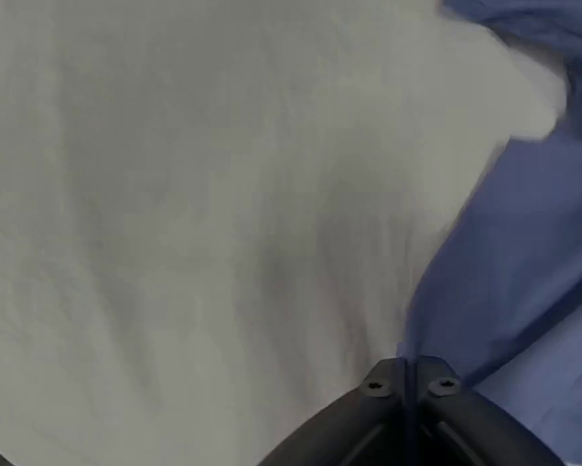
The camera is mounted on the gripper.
Is the point at [450, 53] more distant from the camera than 15 cm?
A) Yes
B) No
A

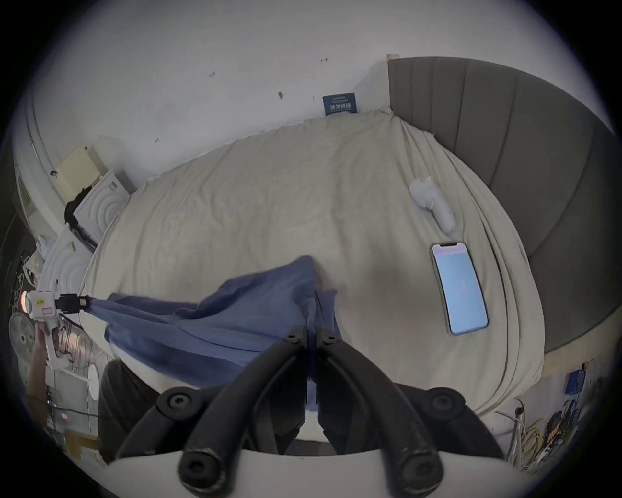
Is the point at [326, 145] more distant from the camera than 36 cm?
A) No
B) Yes
B

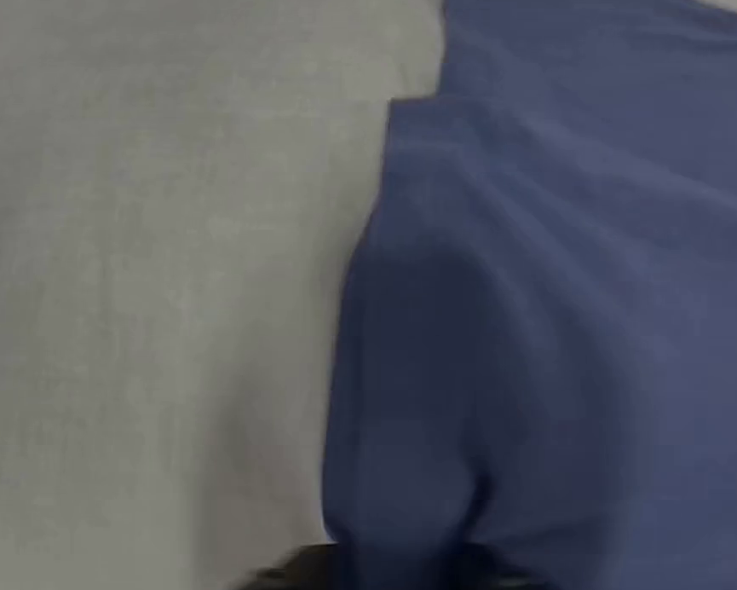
Is the point at [59, 501] more distant from the camera than 7 cm?
A) Yes
B) No
A

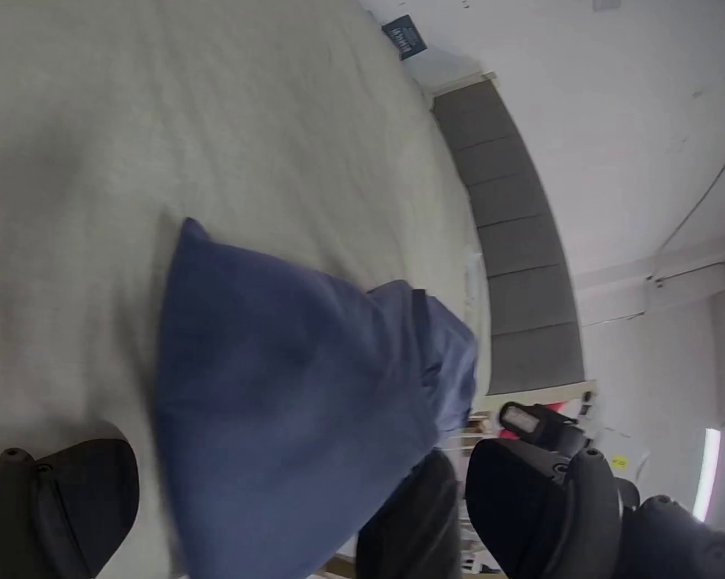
Is the point at [528, 432] more distant from the camera than 80 cm?
A) No
B) Yes
A

